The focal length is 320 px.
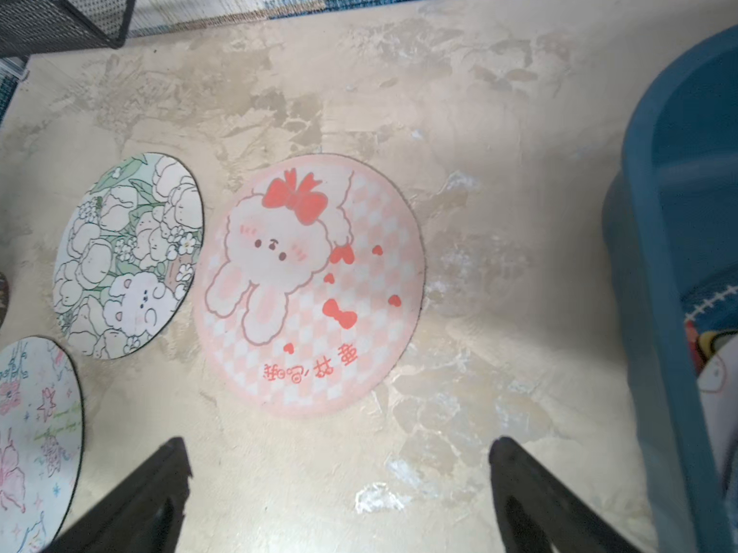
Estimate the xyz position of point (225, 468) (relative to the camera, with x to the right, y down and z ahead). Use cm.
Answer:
(-9.9, 12.3, 21.4)

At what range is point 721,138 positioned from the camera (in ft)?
0.57

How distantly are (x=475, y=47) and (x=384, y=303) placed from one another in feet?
0.60

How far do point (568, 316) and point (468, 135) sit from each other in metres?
0.12

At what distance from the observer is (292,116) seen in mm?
268

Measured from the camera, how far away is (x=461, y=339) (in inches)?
7.85

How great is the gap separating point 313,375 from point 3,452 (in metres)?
0.31

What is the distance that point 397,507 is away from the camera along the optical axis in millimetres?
187

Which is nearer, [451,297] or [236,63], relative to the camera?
[451,297]

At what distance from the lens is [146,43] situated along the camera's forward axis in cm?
34.4

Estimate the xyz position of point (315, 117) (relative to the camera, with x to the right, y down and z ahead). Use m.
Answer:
(-0.044, -0.121, 0.262)

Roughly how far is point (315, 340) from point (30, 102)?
50.0 cm

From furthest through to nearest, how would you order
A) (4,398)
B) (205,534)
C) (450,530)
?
(4,398), (205,534), (450,530)

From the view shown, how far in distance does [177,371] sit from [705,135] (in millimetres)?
344

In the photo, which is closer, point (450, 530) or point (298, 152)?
point (450, 530)

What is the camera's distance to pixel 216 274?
0.25m

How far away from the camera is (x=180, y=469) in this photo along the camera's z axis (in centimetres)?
8.7

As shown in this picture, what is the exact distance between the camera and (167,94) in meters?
0.31

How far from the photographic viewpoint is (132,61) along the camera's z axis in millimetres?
343

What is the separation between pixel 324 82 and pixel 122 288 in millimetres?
243

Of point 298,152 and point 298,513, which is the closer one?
point 298,513

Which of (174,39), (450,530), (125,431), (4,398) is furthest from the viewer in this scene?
(174,39)

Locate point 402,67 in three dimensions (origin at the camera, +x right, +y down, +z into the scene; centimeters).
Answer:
(2.5, -15.0, 25.2)
